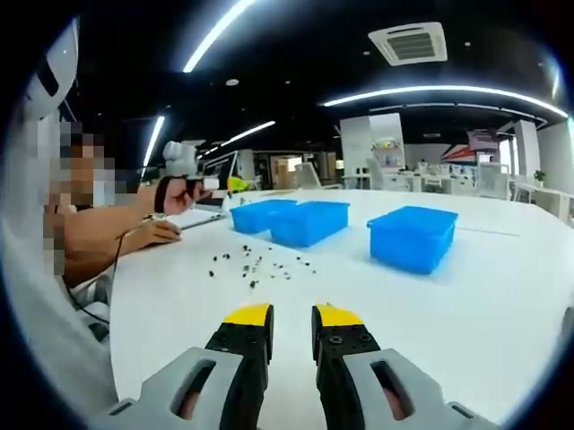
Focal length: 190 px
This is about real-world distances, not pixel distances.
From the point at (364, 245) to the point at (314, 148) it is 4.90 m.
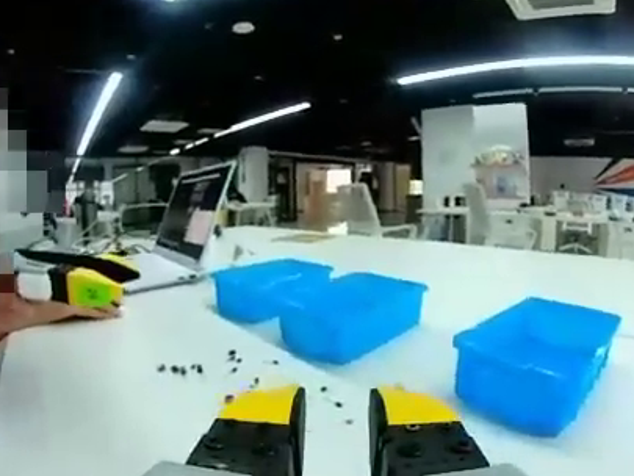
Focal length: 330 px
From the point at (235, 16) to the point at (365, 133) it is 2.86 m.
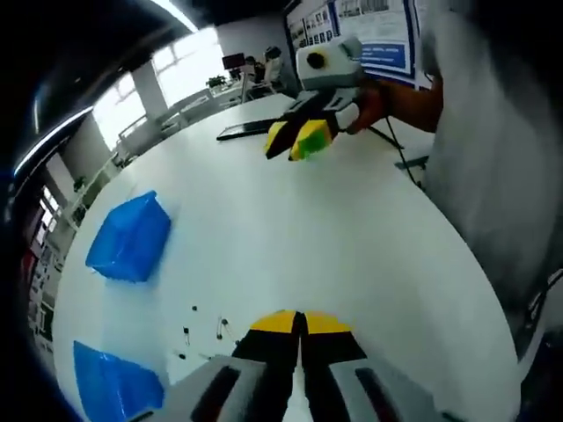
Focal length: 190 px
From the point at (417, 247) to the point at (180, 250) it is 0.26 m.
